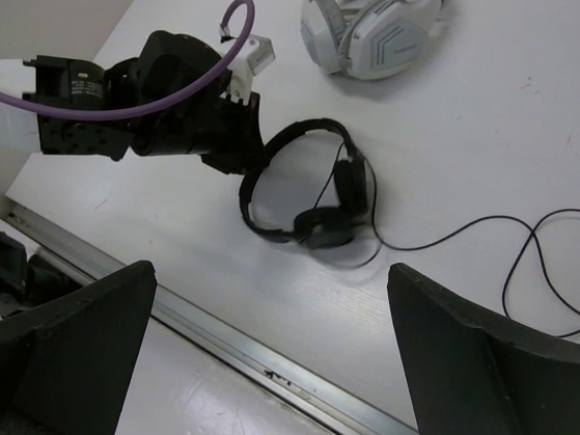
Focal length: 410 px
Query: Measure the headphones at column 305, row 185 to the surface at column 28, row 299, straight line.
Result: 40.6 cm
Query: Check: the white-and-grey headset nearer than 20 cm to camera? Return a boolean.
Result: False
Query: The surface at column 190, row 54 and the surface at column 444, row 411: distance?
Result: 33.9 cm
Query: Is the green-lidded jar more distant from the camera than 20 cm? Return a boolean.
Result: Not in view
